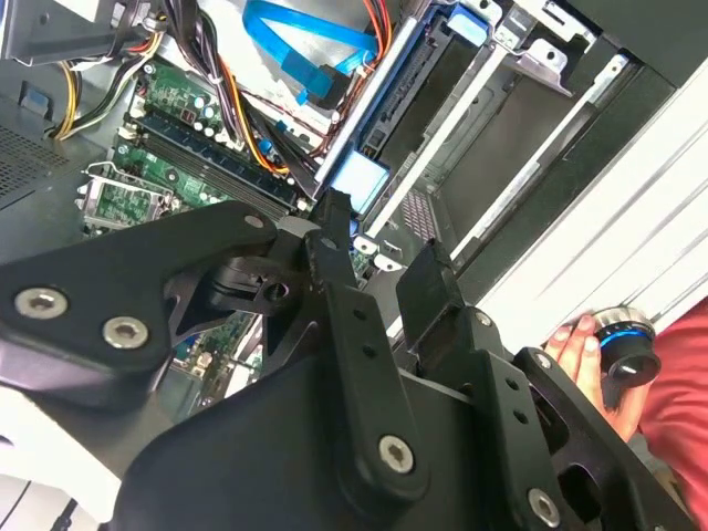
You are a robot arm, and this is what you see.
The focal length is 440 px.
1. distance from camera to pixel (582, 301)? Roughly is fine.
approx. 44 centimetres
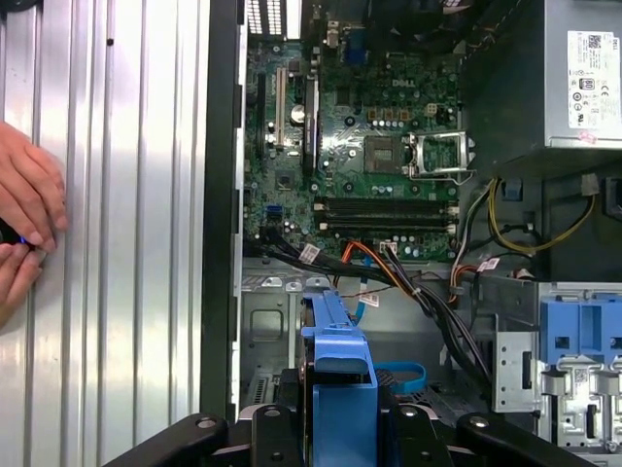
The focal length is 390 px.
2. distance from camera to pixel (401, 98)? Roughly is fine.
approx. 44 centimetres
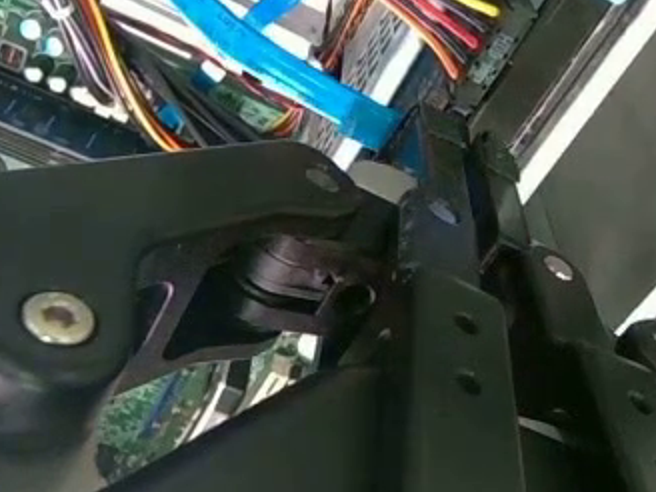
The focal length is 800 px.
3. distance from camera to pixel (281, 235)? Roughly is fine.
approx. 11 centimetres
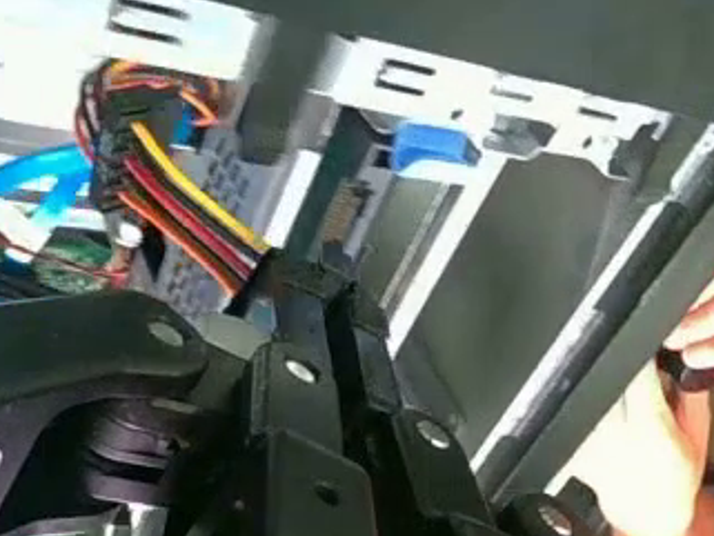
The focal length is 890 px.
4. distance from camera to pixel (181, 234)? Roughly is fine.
approx. 16 centimetres
